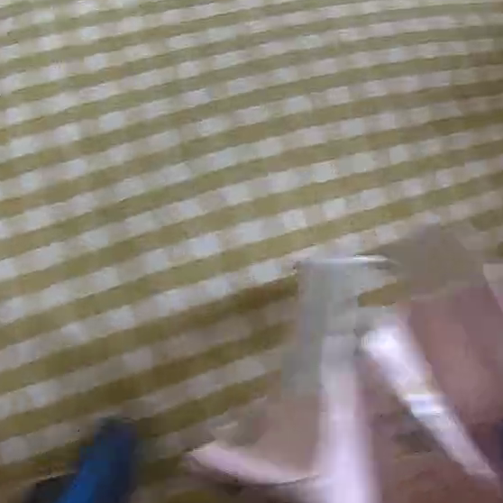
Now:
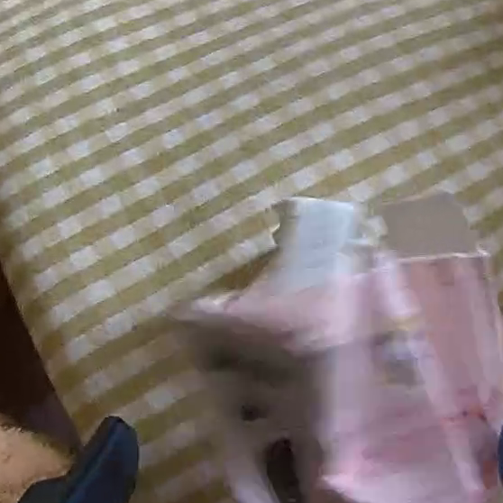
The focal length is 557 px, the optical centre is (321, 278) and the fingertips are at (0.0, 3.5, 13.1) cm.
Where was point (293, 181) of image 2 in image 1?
[223, 195]
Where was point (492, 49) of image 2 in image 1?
[478, 91]
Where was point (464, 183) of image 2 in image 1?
[404, 232]
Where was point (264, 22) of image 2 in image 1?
[243, 13]
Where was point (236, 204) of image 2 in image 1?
[159, 207]
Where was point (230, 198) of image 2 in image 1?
[154, 200]
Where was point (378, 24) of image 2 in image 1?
[363, 41]
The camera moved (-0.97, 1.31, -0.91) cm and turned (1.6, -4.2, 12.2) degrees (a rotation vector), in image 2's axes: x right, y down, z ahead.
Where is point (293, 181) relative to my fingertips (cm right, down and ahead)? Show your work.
In image 1: (223, 195)
Lens distortion: small
Without the rotation = (223, 195) rotated by (-1.6, 4.2, -12.2) degrees = (251, 229)
Disparity in y = 229 - 181 = 48 px
Pixels from centre = 229 - 278 = -49 px
Depth = (focal length × move down - pixels from centre × move ahead) / disparity = (557 × 1.31 - (-49) × (-0.91)) / 48 = (729.67 - 44.59) / 48 = 685.08 / 48 = 14.3 cm
Right of the camera = (x - centre x) × depth / focal length = (293 - 321) × 14.3 / 557 = -0.7 cm
Down from the camera = (y - centre y) × depth / focal length = (181 - 278) × 14.3 / 557 = -2.5 cm
Offset = (right, down, depth) - fingertips = (-0.7, -2.5, 14.3) - (0.0, 3.5, 13.1) = (-0.7, -6.0, 1.2) cm
Between the fingers? no
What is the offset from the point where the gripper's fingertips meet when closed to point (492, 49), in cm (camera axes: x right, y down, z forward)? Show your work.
In image 1: (478, 91)
Lens distortion: too large to triangulate
Depth by eye ≈ 17.3 cm
Right of the camera ≈ 5.9 cm
Down from the camera ≈ -7.8 cm
Offset = (right, down, depth) - fingertips = (5.9, -7.8, 17.3) - (0.0, 3.5, 13.1) = (5.9, -11.3, 4.2) cm
Between the fingers? no
